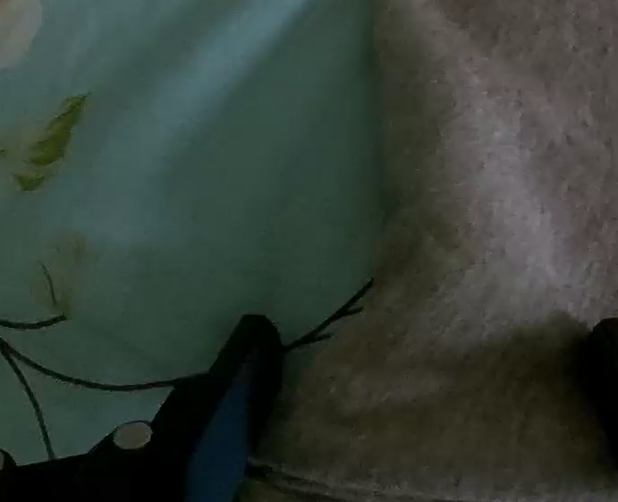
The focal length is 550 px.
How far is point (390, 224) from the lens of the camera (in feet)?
0.407

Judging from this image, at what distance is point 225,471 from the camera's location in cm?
8.6

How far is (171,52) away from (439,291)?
0.359 ft

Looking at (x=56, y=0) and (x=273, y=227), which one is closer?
(x=273, y=227)

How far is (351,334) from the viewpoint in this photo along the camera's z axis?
10.9 centimetres

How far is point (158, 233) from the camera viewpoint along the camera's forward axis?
0.131m

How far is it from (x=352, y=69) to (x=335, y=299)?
0.069m

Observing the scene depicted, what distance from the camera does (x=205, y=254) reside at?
0.421ft

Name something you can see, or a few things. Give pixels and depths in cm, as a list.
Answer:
- teal floral bedsheet [131, 81]: 15.4 cm

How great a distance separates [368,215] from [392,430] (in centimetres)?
5.3

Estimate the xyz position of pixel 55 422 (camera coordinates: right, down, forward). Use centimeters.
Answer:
(-5.8, 3.8, 11.0)

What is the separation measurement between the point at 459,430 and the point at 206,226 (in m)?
0.074

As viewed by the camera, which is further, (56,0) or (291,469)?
(56,0)

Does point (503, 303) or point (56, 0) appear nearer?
point (503, 303)

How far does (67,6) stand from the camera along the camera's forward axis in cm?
17.2

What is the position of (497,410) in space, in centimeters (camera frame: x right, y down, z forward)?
(3.4, 3.1, 9.8)

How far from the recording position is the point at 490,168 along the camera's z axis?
11.8cm

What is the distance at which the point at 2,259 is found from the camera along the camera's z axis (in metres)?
0.128
